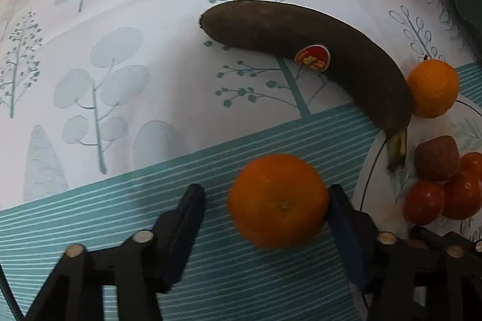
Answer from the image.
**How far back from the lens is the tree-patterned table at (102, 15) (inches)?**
6.2 in

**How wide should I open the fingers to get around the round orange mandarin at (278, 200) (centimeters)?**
4.4 cm

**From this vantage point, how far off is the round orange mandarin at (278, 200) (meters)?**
0.096 m

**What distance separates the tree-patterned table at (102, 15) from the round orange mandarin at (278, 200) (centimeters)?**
19.3 cm

